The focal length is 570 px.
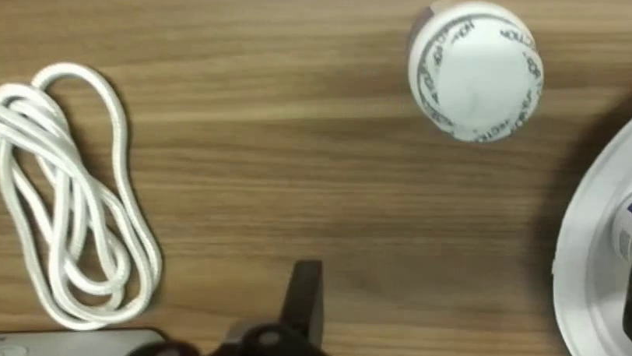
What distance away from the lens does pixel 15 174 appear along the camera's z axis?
308 millimetres

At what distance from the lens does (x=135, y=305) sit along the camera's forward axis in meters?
0.316

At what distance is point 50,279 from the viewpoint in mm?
303

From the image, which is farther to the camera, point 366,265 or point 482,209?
point 366,265

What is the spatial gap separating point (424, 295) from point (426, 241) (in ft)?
0.108

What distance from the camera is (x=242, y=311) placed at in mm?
324

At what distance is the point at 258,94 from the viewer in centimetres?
27.9

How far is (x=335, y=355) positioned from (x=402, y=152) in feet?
0.422

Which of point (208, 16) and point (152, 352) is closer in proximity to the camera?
point (152, 352)

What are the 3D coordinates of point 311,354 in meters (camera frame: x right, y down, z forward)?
(-0.001, 0.034, 0.110)

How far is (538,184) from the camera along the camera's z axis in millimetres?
274

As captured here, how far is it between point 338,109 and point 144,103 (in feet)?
0.311

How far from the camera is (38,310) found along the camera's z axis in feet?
1.125

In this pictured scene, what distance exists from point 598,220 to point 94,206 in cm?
24.3

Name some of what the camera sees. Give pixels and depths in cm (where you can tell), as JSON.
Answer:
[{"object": "wooden table", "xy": [350, 176], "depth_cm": 28.7}, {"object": "cord", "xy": [79, 202]}]

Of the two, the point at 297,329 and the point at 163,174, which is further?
the point at 163,174

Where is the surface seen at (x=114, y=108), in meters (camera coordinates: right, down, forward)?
(-0.096, -0.033, 0.285)

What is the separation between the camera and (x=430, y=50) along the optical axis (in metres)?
0.180
